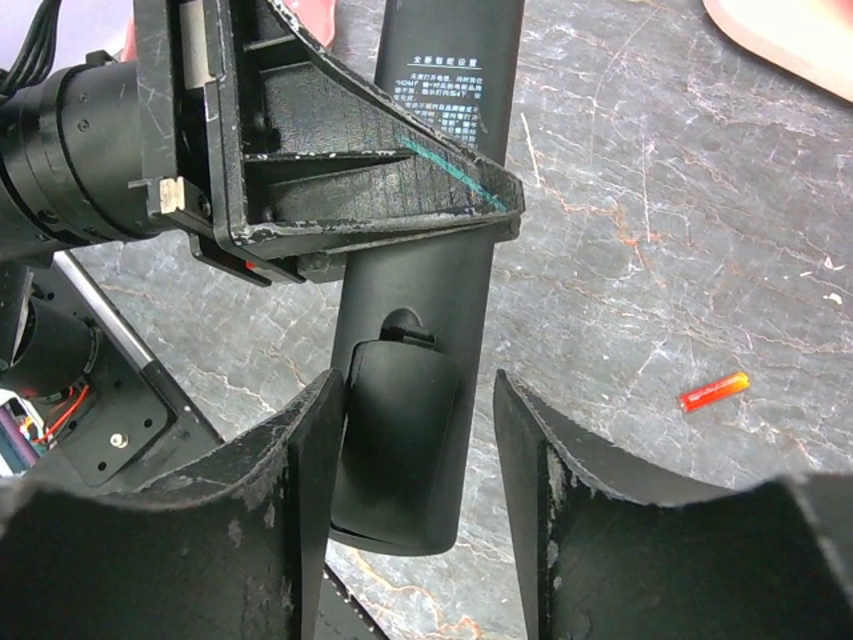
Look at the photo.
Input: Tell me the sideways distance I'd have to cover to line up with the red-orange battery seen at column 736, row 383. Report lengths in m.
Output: right by 0.196
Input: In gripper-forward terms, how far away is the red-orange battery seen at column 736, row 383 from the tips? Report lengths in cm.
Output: 9.0
